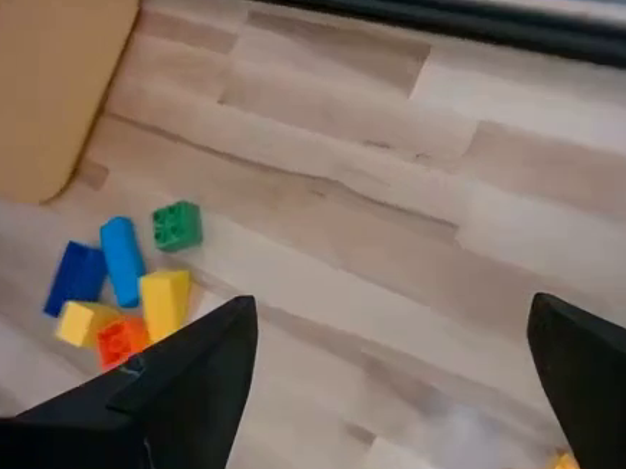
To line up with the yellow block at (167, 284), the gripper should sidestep left.
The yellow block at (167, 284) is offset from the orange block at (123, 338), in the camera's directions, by 4 centimeters to the right, 4 centimeters up and 1 centimeter back.
